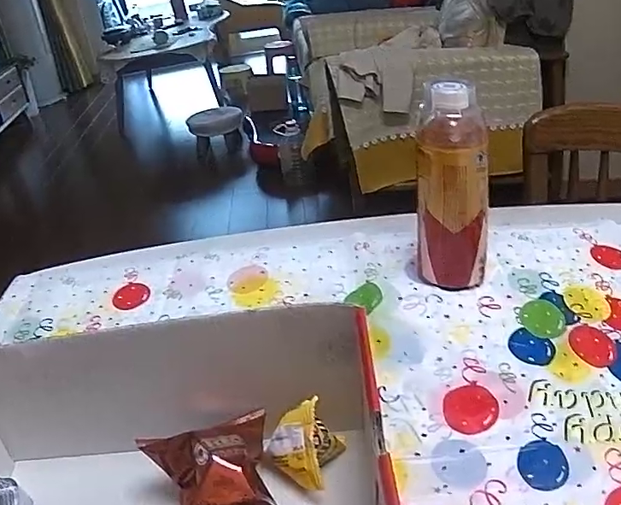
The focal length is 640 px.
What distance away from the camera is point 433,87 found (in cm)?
52.4

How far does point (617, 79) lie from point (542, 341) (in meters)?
2.013

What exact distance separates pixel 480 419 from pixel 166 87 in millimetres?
4156

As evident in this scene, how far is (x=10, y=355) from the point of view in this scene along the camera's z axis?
0.395 m

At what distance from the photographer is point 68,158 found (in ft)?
11.088

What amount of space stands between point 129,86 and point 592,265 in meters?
4.300

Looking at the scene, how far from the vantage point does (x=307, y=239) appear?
2.270 ft

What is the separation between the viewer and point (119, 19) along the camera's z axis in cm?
467.3

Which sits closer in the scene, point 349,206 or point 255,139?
point 349,206

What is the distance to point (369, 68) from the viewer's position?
1962 mm

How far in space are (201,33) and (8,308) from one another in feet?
10.784

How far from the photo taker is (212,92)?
387.1 cm

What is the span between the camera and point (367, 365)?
34.6 cm

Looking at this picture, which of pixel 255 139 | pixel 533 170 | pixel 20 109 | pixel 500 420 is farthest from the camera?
pixel 20 109

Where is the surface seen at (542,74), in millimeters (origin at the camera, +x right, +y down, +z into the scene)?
(814, -639, 2059)

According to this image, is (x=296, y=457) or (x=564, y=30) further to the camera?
(x=564, y=30)

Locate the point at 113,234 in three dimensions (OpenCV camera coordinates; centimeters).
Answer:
(-77.9, -8.5, 246.5)

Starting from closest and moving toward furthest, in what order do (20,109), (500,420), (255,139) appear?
(500,420), (255,139), (20,109)

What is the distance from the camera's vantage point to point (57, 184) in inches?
120.07

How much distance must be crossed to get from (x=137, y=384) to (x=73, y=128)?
149.72 inches

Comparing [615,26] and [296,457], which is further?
[615,26]

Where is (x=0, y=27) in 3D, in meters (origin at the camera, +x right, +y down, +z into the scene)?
(-2.141, -1.754, 4.080)

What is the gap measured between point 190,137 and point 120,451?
3.040 meters
